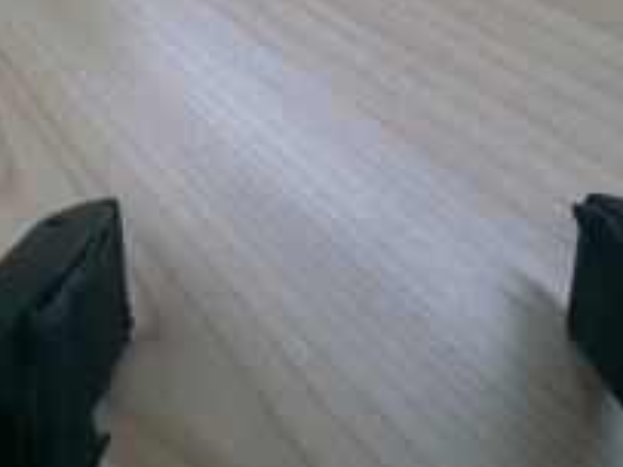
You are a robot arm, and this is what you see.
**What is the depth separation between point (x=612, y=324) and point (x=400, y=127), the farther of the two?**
Approximately 0.041m.

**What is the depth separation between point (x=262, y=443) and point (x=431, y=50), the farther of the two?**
Approximately 0.034m.

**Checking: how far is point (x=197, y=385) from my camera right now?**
Approximately 0.102m.

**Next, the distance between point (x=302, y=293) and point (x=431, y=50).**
Approximately 0.058m.

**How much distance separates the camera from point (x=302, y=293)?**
Approximately 0.109m.

